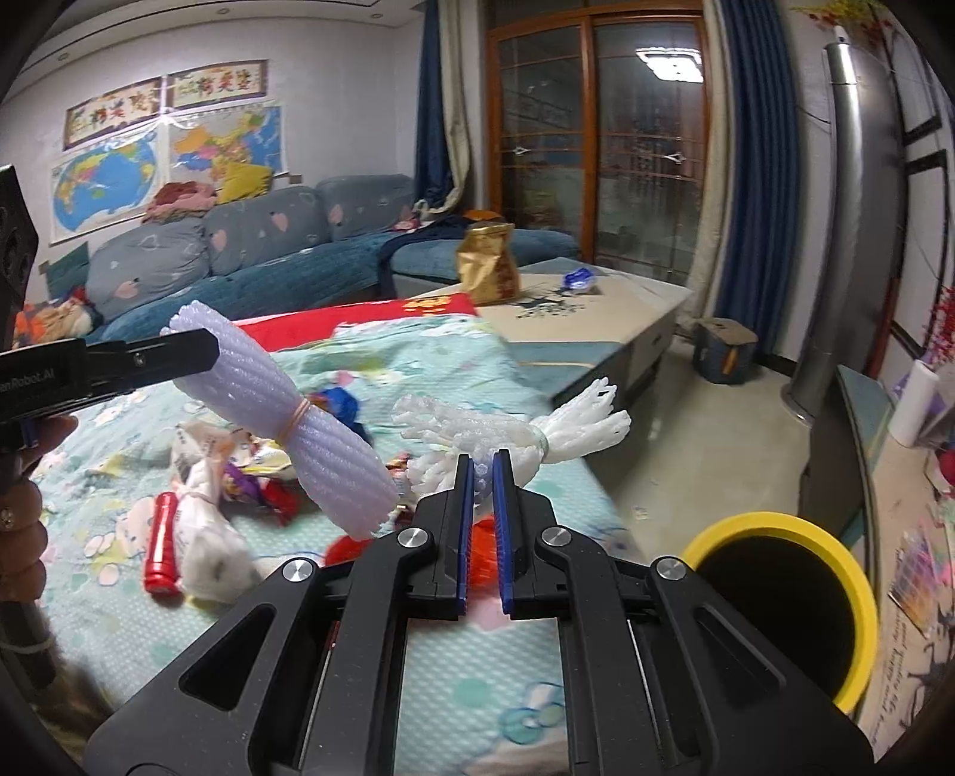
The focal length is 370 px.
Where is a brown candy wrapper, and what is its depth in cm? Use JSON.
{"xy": [489, 276], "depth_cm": 106.0}
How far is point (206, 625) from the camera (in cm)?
15.4
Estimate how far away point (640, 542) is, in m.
0.83
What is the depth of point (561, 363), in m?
0.78
